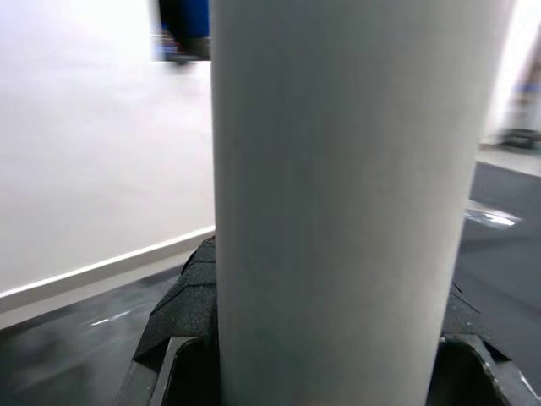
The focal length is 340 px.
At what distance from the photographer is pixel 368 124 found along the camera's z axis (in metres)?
0.044

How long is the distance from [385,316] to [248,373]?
2.4 centimetres

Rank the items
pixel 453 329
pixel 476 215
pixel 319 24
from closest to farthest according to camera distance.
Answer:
pixel 319 24 → pixel 453 329 → pixel 476 215

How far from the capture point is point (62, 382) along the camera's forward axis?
0.230m

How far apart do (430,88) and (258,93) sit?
22 millimetres

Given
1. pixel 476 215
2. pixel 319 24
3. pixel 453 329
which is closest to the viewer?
pixel 319 24

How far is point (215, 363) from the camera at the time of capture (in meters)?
0.061

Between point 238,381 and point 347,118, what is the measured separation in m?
0.046

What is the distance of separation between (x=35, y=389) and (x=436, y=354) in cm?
26.9

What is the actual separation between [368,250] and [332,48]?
0.091 feet

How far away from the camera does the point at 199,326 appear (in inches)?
2.41

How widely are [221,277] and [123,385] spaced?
24 mm

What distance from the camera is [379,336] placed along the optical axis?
0.053 meters

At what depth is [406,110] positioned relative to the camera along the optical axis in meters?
0.044

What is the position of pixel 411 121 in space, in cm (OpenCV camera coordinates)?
(1.8, -1.0, 4.5)

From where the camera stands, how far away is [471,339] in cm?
6.0

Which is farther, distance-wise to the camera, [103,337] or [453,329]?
[103,337]

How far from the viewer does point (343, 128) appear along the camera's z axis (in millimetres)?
44

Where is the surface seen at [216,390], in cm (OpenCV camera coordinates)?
(-1.1, 3.5, 6.3)

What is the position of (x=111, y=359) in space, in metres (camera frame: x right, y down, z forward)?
(-0.116, 0.114, 0.243)

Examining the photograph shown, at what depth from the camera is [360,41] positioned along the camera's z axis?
0.135 ft

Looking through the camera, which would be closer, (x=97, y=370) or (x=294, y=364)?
(x=294, y=364)
